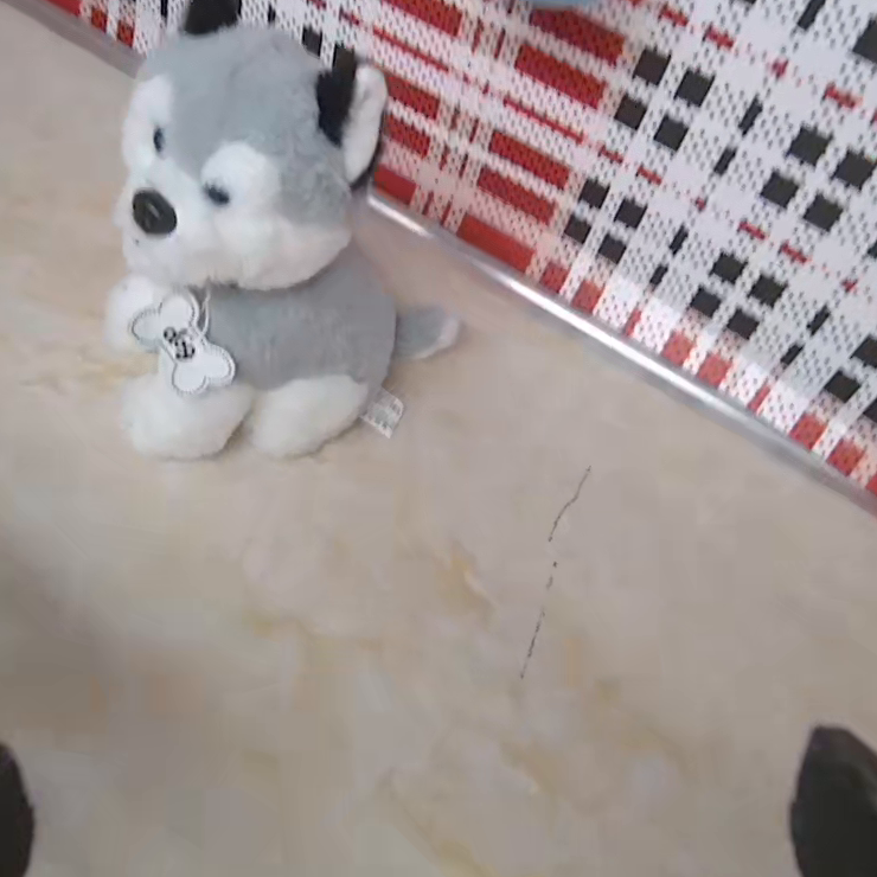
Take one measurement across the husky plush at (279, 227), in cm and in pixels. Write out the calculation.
Real span ~ 21.0 cm
Edges: (274, 29), (285, 456)
Span in the image = sqrt((285 - 274)**2 + (456 - 29)**2) = 427 px
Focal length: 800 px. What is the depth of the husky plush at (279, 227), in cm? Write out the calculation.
Distance = focal length * real span / span in the image = 800 * 21.0 / 427 = 39.3 cm
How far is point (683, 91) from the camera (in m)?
0.520
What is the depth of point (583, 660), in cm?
44.1
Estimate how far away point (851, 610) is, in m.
0.510
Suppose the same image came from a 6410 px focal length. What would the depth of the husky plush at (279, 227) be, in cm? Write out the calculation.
Distance = focal length * real span / span in the image = 6410 * 21.0 / 427 = 315.2 cm
